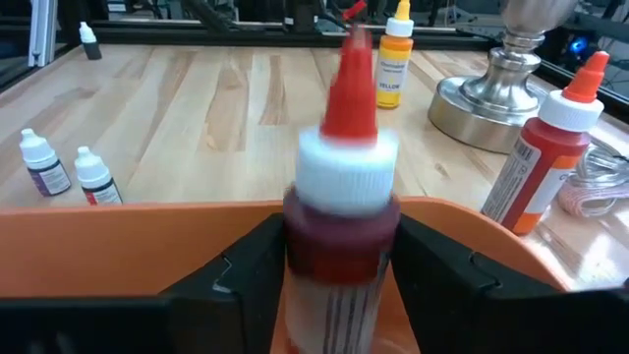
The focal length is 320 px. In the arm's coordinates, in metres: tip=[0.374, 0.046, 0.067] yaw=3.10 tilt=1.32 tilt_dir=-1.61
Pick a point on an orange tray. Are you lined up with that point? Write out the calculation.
Orange tray: pixel (128, 251)
Going straight down, the gripper lands at: (343, 229)
Error right in the picture: about -0.076 m
Error up in the picture: about -0.001 m
Picture right, in the arm's axes = (cos(yaw), sin(yaw)) = (cos(3.10), sin(3.10)) = (-0.999, 0.042)
Picture up, in the arm's axes = (-sin(yaw), cos(yaw)) = (-0.042, -0.999)
Move = error right * picture right + error up * picture up = -0.076 * (-0.999, 0.042) + (-0.001) * (-0.042, -0.999) = (0.076, -0.002) m
Goal = tip + move = (0.374, 0.046) + (0.076, -0.002) = (0.450, 0.044) m
Distance to move = sqrt(0.076^2 + (-0.002)^2) = 0.076 m
Lined up (within 0.02 m)? 0.076 >= 0.02, so no
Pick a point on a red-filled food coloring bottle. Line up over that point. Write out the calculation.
Red-filled food coloring bottle: pixel (342, 212)
Going straight down, the gripper lands at: (343, 229)
Error right in the picture: about -0.002 m
Error up in the picture: about -0.016 m (measured in the arm's xy plane; from this camera angle, the point appears above the landing spot)
Picture right, in the arm's axes = (cos(yaw), sin(yaw)) = (cos(3.10), sin(3.10)) = (-0.999, 0.042)
Picture up, in the arm's axes = (-sin(yaw), cos(yaw)) = (-0.042, -0.999)
Move = error right * picture right + error up * picture up = -0.002 * (-0.999, 0.042) + (-0.016) * (-0.042, -0.999) = (0.003, 0.016) m
Goal = tip + move = (0.374, 0.046) + (0.003, 0.016) = (0.377, 0.062) m
Distance to move = sqrt(0.003^2 + 0.016^2) = 0.016 m
Lined up before moving (within 0.02 m)? 0.016 < 0.02, so yes
